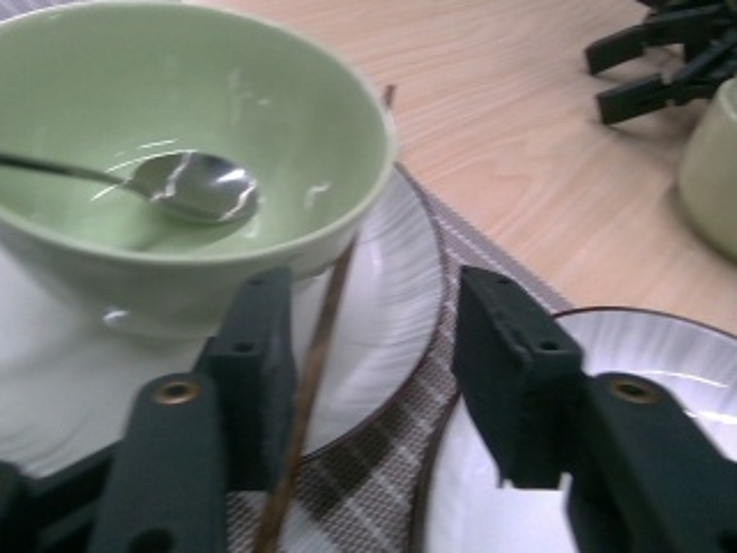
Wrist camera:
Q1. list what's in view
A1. A bowl, a spoon, plates, a thin brown stick, a woven placemat, a wooden table, black gripper fingers, another black claw-like thing and part of a pale container.

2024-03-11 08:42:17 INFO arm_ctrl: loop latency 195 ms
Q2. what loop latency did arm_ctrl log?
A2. It logged a loop latency of 195 ms.

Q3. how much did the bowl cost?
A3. can't tell from a photo

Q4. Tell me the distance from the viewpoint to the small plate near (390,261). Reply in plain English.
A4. The z-distance from the camera to the small plate near (390,261) is 19.7cm.

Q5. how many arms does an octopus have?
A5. An octopus has eight arms.

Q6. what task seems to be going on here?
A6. probably setting or clearing a table

